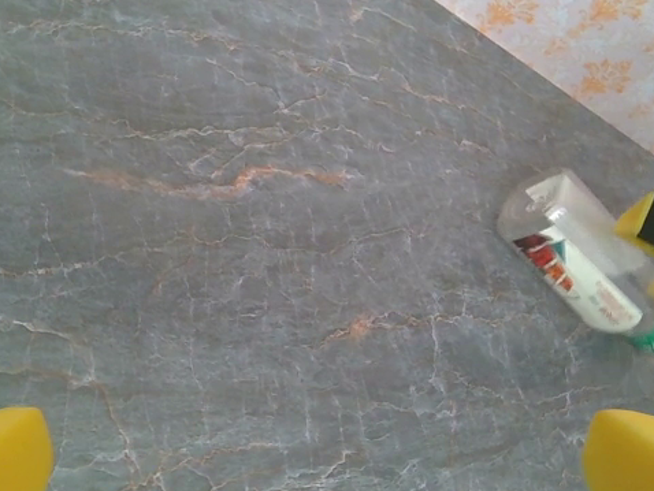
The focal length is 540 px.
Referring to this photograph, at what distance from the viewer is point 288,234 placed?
32.3 cm

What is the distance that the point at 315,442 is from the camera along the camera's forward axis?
288 millimetres

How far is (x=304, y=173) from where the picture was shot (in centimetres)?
34.6

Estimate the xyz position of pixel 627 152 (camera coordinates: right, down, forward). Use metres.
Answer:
(0.346, -0.107, 0.626)

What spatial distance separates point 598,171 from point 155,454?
51.8cm

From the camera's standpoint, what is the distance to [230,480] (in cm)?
25.6

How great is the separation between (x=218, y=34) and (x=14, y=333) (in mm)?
221

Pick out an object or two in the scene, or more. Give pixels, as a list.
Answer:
- clear plastic bottle [589, 268]

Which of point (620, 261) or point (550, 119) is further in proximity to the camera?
point (550, 119)

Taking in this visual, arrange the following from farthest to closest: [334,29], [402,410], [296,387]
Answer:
1. [334,29]
2. [402,410]
3. [296,387]

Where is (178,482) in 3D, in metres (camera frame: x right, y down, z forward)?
(-0.068, 0.108, 0.243)

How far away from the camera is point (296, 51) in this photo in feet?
1.247

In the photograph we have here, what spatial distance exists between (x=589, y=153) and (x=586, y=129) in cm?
3.6

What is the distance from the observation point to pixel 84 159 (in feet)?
0.881

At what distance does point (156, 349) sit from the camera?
25.8 centimetres

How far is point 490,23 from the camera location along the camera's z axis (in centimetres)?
53.3

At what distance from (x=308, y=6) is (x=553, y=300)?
0.306 meters
